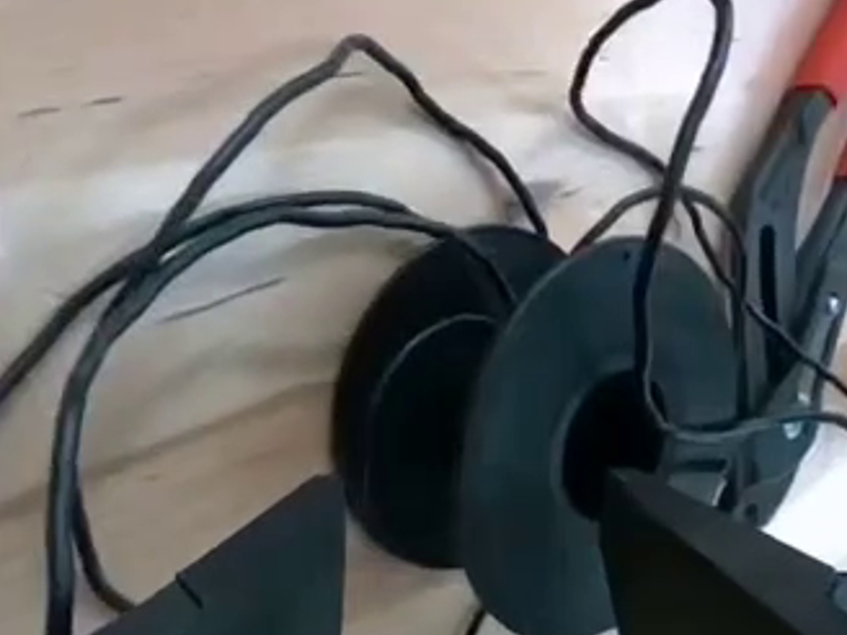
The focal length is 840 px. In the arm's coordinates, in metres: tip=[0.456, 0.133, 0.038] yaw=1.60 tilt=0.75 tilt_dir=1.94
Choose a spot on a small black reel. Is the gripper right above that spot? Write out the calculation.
Small black reel: at (551, 468)
Where the gripper would land: (287, 450)
Gap right in the image ≈ 0.026 m
Gap up in the image ≈ -0.001 m
Image right, in the arm's axes = (cos(yaw), sin(yaw)) = (cos(1.60), sin(1.60)) = (-0.029, 1.000)
Image up, in the arm's axes = (-sin(yaw), cos(yaw)) = (-1.000, -0.029)
Move = gap right * image right + gap up * image up = 0.026 * (-0.029, 1.000) + (-0.001) * (-1.000, -0.029) = (0.000, 0.026) m
New position = tip + move = (0.456, 0.133) + (0.000, 0.026) = (0.456, 0.159) m
Distance to move = sqrt(0.000^2 + 0.026^2) = 0.026 m
Lined up (within 0.02 m)? 0.026 >= 0.02, so no
